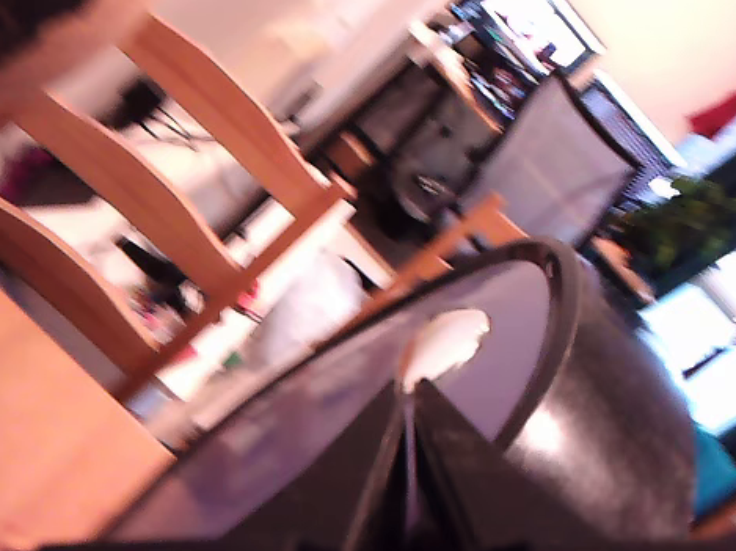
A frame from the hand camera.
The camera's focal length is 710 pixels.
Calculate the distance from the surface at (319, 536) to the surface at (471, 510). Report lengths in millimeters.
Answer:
about 18 millimetres
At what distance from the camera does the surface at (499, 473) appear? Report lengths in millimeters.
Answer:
about 95 millimetres
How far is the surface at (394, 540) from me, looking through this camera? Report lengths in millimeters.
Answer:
about 110 millimetres
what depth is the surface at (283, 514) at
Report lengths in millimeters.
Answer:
about 87 millimetres
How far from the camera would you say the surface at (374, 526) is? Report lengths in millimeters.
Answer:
about 94 millimetres
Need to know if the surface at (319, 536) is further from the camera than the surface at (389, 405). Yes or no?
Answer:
no
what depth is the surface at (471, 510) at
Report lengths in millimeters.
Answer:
about 86 millimetres
